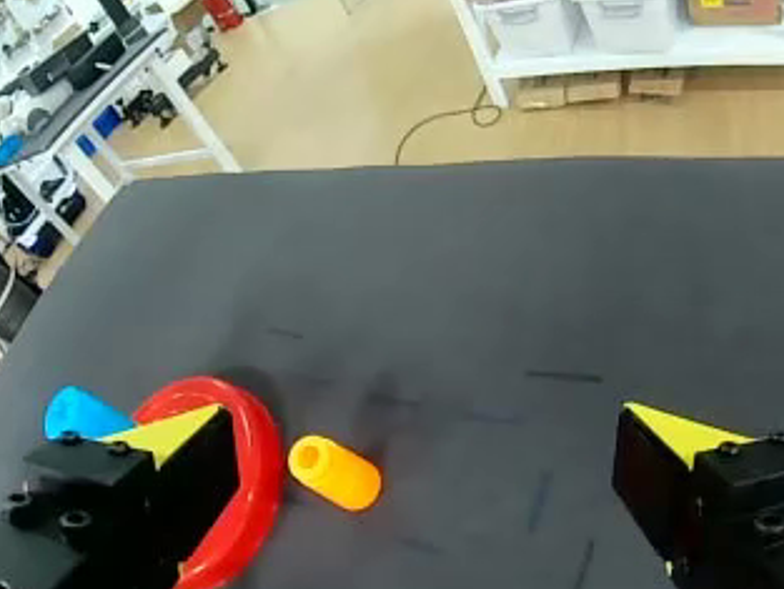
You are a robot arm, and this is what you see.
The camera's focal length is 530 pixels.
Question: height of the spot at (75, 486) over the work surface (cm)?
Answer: 23

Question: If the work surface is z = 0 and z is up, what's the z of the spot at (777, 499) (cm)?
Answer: 19

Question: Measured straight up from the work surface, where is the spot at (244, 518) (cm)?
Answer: 2

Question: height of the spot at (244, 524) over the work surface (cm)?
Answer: 2

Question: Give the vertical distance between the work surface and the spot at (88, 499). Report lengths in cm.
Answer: 23

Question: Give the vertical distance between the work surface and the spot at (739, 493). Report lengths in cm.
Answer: 19

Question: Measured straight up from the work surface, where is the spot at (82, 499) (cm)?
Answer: 23

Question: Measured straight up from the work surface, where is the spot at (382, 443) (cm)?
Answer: 0

